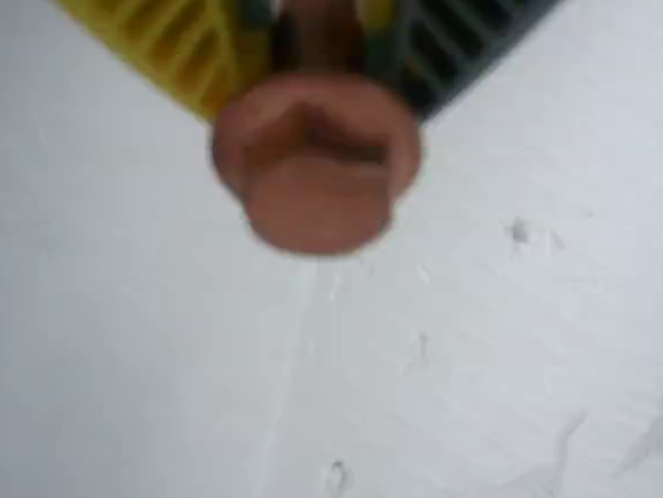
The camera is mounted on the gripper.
Need depth of the white sheet @ [523, 360] from the camera.
Answer:
The depth of the white sheet @ [523, 360] is 24.3 cm.
Looking at this photo, is the spot at [298, 102] or the spot at [168, 376] farther from where the picture was taken?
Answer:
When the spot at [298, 102] and the spot at [168, 376] are compared by camera distance, the farther is the spot at [168, 376].
Looking at this photo, would you say the spot at [110, 21] is nearer to the camera than the spot at [126, 85]? Answer yes or no.
Answer:
Yes.
